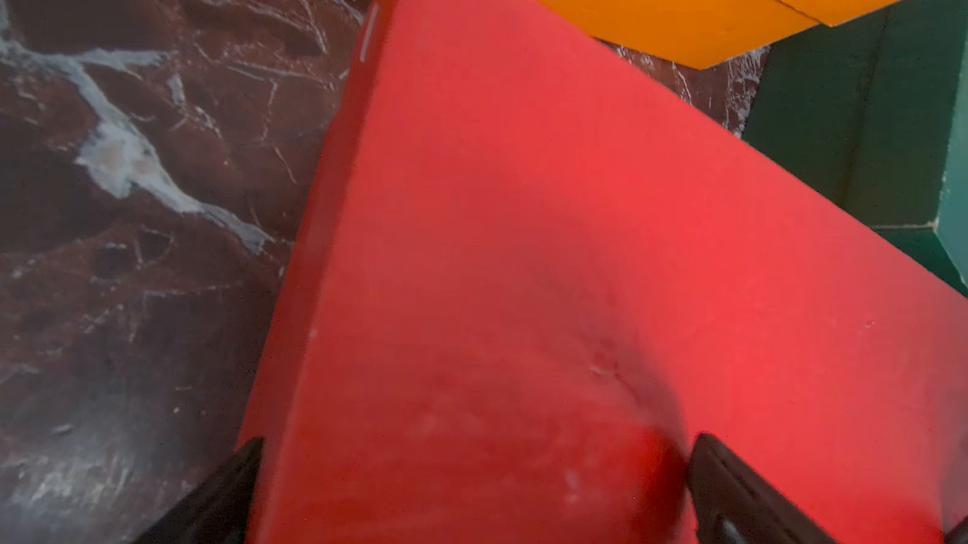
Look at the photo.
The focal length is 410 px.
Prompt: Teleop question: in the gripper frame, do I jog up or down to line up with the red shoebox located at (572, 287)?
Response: up

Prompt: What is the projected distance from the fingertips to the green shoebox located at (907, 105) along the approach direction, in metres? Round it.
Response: 0.18

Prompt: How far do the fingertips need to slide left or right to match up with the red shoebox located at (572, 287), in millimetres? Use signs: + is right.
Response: +20

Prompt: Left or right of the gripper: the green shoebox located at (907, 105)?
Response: right

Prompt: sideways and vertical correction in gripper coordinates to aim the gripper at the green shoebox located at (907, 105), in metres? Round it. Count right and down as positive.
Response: (+0.25, -0.04)

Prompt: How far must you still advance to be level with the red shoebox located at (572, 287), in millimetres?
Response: 13

